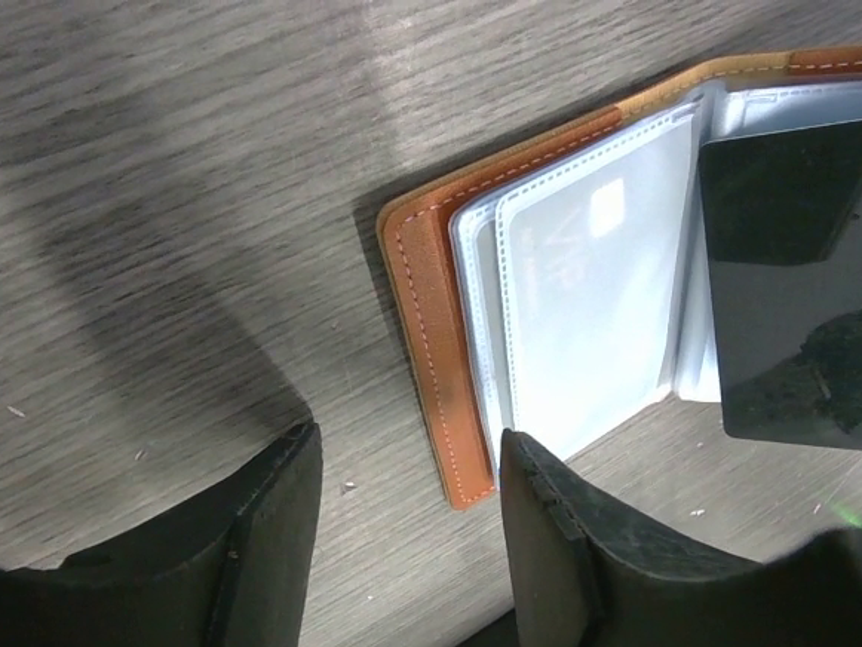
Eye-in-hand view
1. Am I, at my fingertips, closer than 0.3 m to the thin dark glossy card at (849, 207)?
Yes.
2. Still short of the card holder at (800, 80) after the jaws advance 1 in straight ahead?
Yes.
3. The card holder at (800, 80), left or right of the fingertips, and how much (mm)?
From here, 84 mm right.
